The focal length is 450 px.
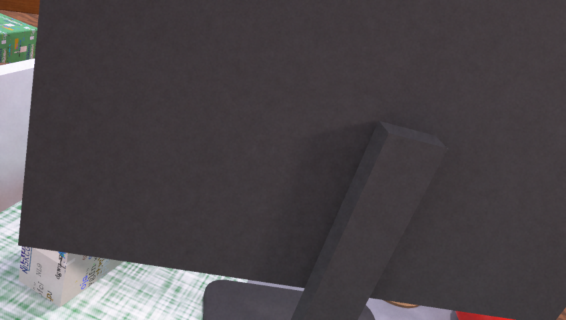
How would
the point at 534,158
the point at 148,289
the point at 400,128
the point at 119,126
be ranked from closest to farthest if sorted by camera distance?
the point at 119,126
the point at 400,128
the point at 534,158
the point at 148,289

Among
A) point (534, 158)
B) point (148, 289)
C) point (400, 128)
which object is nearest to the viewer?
point (400, 128)

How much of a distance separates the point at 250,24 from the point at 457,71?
0.173 metres

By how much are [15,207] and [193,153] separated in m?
0.329

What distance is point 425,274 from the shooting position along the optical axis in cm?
47.3

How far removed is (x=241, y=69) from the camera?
34.4 centimetres

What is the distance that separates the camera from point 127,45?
0.325 meters

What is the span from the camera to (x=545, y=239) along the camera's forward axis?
473 millimetres

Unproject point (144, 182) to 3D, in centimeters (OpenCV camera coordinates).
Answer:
(-11.5, 1.9, 37.8)

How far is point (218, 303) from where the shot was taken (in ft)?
1.689

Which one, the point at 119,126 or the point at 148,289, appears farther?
the point at 148,289

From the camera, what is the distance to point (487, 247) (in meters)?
0.468

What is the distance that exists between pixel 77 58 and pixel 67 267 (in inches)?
8.61

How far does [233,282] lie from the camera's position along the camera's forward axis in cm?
55.3

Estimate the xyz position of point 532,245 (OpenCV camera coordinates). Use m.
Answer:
(0.261, 0.090, 0.475)

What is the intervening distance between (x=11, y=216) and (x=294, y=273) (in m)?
0.357

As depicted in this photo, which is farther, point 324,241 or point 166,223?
point 324,241

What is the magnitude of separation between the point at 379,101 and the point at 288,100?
7.6cm

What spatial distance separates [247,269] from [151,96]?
19.1 cm

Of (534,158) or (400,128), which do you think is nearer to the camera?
(400,128)

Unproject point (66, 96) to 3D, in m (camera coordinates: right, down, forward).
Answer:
(-0.160, -0.047, 0.335)

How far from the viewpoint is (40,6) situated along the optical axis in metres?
0.305

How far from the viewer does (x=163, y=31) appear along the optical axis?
32.4 cm
